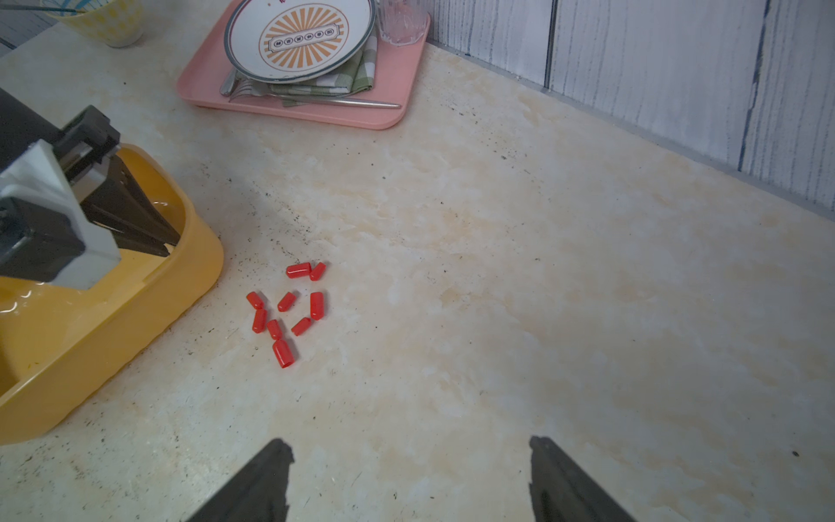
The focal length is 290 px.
Relative to my fingertips, how far to the side is the little red sleeves at (x=285, y=302)? Measure in cm.
Answer: 12.0 centimeters to the left
Tell me how much farther the gripper must advance to line up with the little red sleeves at (x=285, y=302). Measure in cm.
Answer: 17.0 centimeters
